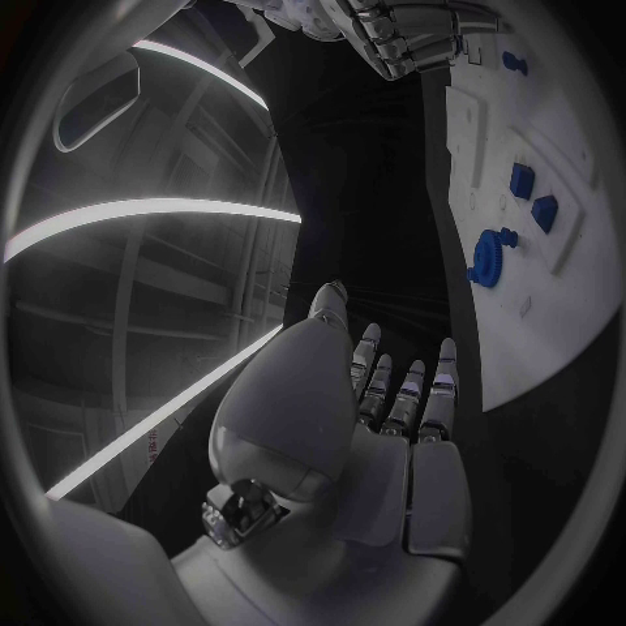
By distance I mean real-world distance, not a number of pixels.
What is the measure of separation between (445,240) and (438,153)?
204 millimetres

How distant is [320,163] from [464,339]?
155.6 centimetres

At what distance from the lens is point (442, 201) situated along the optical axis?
35.7 centimetres

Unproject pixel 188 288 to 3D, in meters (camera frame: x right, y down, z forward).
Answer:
(-1.778, -0.268, 2.057)

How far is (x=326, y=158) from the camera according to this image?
50.08 inches

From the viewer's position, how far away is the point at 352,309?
1.29 meters

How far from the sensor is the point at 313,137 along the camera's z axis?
120.0cm

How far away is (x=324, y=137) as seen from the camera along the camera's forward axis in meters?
1.16

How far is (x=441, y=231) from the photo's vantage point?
395mm

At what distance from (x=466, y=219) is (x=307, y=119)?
1491mm

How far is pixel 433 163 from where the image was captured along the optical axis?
1.298 feet

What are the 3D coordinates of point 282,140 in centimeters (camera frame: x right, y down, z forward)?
(-31.1, -128.9, 131.2)

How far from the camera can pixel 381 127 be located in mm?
926

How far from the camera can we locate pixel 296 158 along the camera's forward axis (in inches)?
54.87

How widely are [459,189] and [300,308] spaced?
142.4 centimetres

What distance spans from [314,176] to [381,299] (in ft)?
3.52

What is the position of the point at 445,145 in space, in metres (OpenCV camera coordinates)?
(0.309, -0.320, 0.273)
